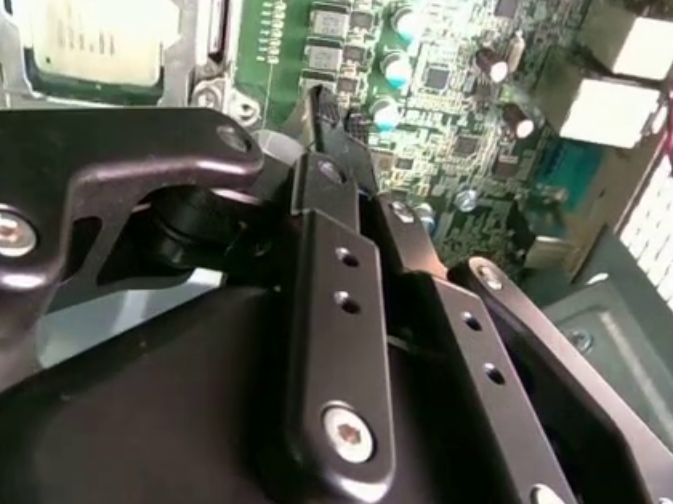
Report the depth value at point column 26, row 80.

0.190 metres

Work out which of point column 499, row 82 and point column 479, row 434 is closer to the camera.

point column 479, row 434

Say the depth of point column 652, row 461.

0.104 metres

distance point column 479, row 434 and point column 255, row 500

0.033 metres

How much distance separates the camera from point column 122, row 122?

0.104 metres

